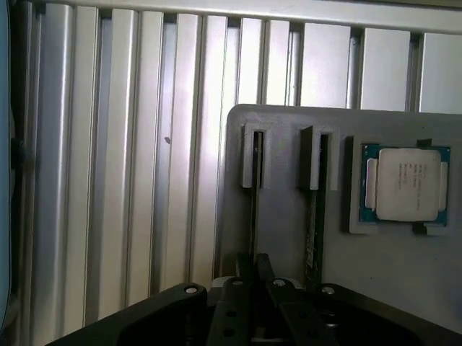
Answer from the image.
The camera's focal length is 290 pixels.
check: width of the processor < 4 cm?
Nope.

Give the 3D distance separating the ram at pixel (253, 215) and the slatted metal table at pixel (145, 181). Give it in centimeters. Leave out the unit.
7.1

